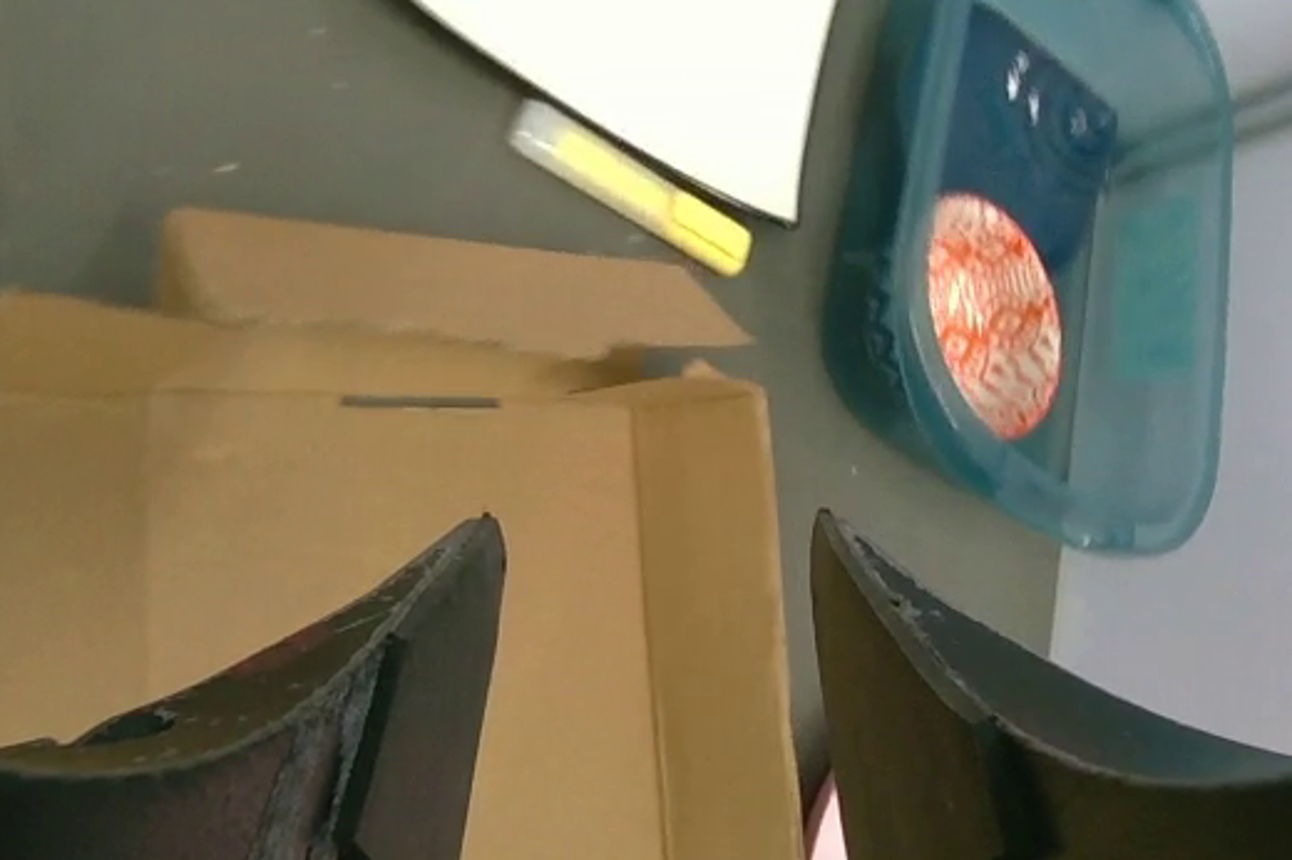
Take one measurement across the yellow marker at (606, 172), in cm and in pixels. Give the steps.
True span: about 11.6 cm
Opposite edges: (517, 119), (747, 258)
Span in pixels = sqrt((747 - 517)^2 + (258 - 119)^2) = 269 px
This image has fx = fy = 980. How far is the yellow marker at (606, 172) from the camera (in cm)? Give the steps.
Distance from the camera = focal length * true span / span in pixels = 980 * 11.6 / 269 = 42.3 cm
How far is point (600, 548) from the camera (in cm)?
38.9
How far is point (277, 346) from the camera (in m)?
0.304
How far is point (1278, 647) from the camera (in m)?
0.502
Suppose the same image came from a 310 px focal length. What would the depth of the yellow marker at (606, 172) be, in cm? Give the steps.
Distance from the camera = focal length * true span / span in pixels = 310 * 11.6 / 269 = 13.4 cm
